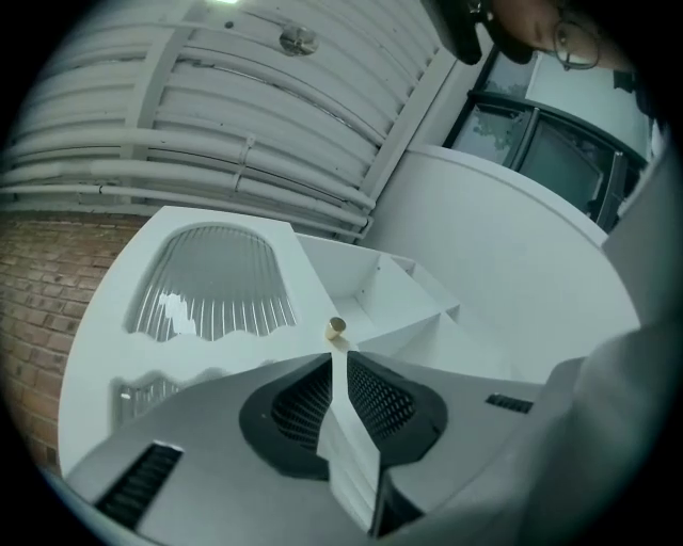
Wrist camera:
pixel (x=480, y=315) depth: 0.761 metres
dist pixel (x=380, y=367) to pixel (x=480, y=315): 1.055 metres
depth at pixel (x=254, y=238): 0.263 metres
